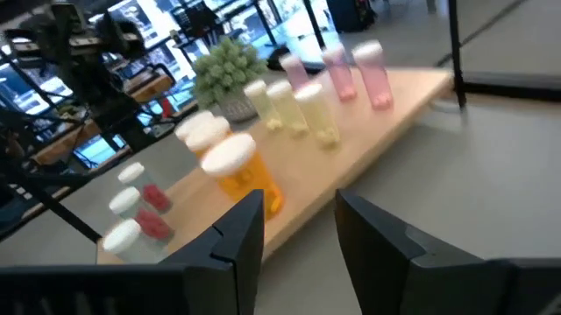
Lining the jaws up with the bottle at (366,52) requires a translation of 2.8 in right and 2.2 in up.
Relative to the end effector, the cap at (230,154) falls on the left.
Looking down the gripper's axis, the fingertips are behind the bottle at (366,52) by 7.3 in.
The picture puts the cap at (230,154) at a depth of 8.4 in.
